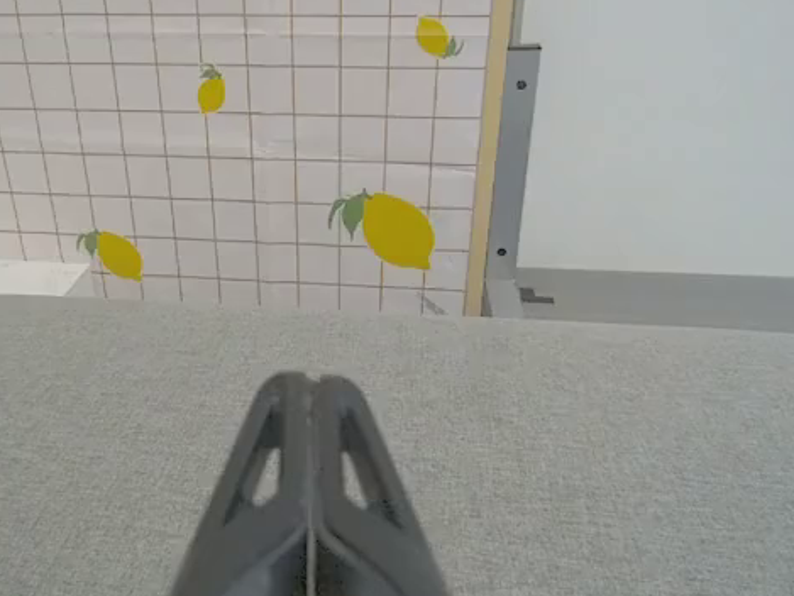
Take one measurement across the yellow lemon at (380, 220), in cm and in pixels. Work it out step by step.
Actual size: about 11.2 cm
Endpoints: (346, 198), (428, 252)
Size in the image = sqrt((428 - 346)^2 + (252 - 198)^2) = 98 px
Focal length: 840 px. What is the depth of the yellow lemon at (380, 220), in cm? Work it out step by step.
Depth = focal length * actual size / size in the image = 840 * 11.2 / 98 = 96.0 cm
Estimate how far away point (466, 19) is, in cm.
82.8
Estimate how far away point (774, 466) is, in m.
0.327
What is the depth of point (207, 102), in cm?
91.5
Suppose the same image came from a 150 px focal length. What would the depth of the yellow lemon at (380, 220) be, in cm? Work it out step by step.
Depth = focal length * actual size / size in the image = 150 * 11.2 / 98 = 17.1 cm
